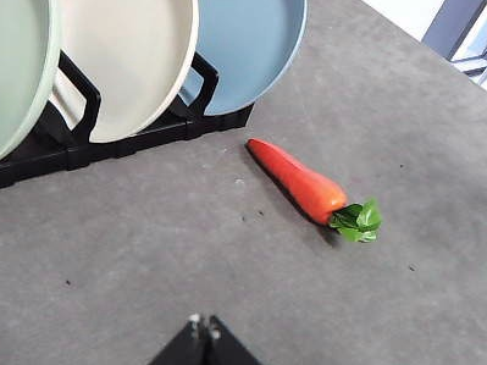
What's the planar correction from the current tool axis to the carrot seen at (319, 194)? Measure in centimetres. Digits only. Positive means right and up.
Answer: (11.6, -9.7)
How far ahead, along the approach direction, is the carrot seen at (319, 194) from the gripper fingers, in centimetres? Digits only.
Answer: 42.0
